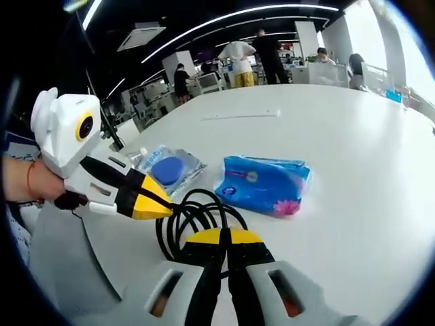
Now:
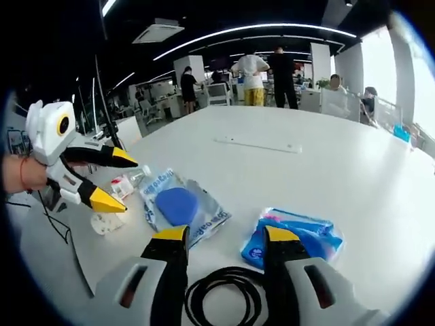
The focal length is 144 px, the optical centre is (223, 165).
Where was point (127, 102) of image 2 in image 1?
[122, 108]
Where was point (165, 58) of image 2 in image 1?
[153, 59]
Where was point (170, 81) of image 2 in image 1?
[162, 81]
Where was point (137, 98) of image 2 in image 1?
[132, 102]
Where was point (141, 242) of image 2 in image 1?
hidden
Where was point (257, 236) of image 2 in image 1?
[229, 176]
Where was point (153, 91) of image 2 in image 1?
[147, 93]
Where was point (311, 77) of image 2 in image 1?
[301, 55]
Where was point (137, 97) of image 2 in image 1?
[132, 102]
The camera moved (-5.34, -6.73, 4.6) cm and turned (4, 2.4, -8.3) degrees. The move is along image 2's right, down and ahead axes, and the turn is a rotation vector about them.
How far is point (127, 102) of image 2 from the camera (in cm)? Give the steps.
Match in image 1: (122, 108)
Lens distortion: too large to triangulate
Depth: about 440.7 cm
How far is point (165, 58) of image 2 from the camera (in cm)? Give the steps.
Match in image 1: (153, 59)
Lens distortion: too large to triangulate
Depth: about 428.5 cm
